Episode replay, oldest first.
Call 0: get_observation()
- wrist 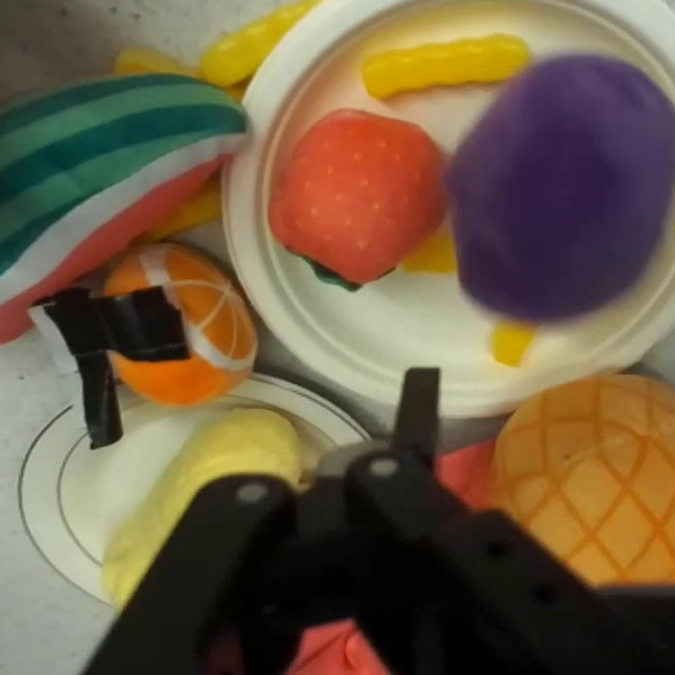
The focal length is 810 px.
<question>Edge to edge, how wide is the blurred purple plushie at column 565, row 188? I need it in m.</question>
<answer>0.077 metres.</answer>
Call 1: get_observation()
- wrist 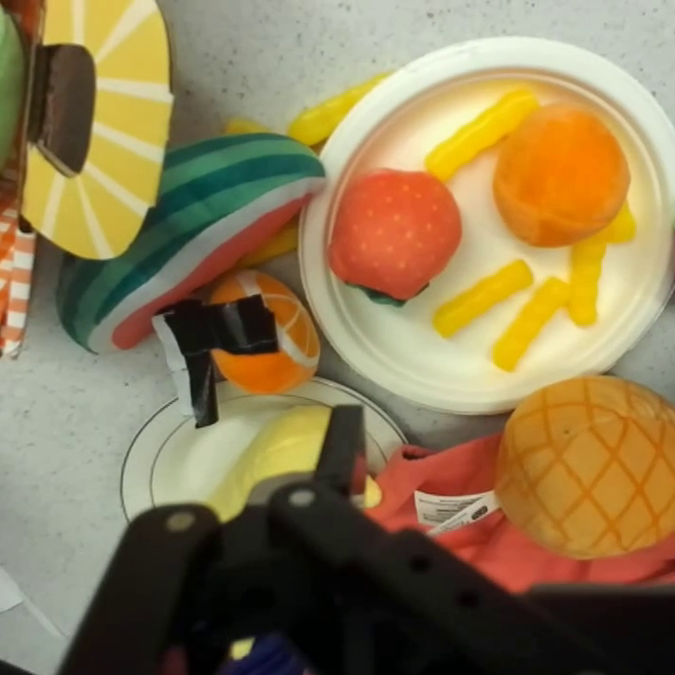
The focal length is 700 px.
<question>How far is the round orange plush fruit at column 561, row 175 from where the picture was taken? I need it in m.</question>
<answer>0.259 metres.</answer>
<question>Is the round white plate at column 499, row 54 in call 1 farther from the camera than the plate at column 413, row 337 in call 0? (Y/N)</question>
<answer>N.</answer>
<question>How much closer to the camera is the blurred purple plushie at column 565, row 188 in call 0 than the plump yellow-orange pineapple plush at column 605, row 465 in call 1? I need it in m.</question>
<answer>0.048 metres.</answer>
